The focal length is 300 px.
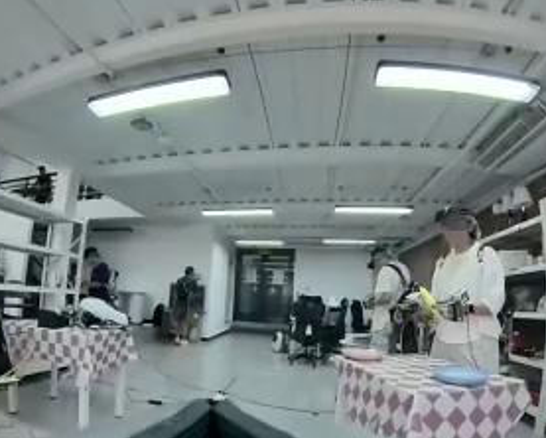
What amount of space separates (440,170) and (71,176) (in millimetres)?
5155

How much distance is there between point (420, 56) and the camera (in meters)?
2.174

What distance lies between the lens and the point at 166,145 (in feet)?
11.722

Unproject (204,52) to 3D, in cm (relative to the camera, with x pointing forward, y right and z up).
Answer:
(217.7, -49.6, 132.5)

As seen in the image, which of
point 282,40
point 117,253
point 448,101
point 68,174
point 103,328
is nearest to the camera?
point 103,328

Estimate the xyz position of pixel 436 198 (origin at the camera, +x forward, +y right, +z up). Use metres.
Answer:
(4.992, 2.810, 0.395)

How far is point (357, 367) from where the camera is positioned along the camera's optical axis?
132.1 cm

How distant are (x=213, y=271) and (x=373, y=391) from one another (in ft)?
15.924

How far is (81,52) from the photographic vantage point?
1977 mm

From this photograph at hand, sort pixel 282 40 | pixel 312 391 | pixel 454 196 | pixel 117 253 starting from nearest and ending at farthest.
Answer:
pixel 282 40
pixel 312 391
pixel 454 196
pixel 117 253

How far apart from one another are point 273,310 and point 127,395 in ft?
13.488

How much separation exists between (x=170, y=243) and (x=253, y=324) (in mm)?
2481

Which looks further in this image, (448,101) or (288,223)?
(288,223)

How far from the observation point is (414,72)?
184.1cm

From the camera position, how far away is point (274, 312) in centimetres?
613.3

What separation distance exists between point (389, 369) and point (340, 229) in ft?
15.728

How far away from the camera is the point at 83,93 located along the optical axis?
2423mm

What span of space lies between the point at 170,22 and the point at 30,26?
3.537 ft

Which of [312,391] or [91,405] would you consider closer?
[91,405]

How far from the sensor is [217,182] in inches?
186.84

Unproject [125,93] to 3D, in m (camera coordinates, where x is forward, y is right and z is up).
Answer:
(2.034, -1.088, 0.994)

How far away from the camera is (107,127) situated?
10.028 ft
